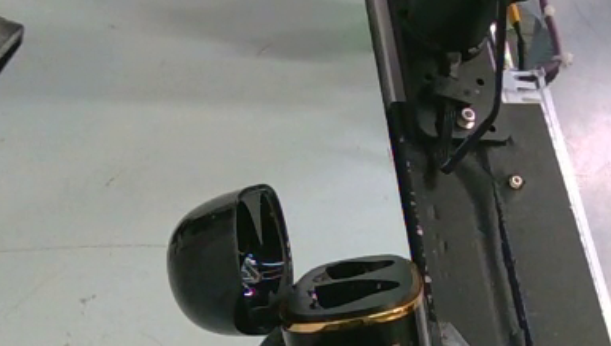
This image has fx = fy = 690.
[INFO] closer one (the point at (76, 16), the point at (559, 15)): The point at (76, 16)
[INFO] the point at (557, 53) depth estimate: 528 mm
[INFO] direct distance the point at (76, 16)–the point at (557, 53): 345 mm
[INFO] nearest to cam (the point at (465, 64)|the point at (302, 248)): The point at (302, 248)
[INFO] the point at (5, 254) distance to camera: 363 mm
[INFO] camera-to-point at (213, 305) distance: 103 mm
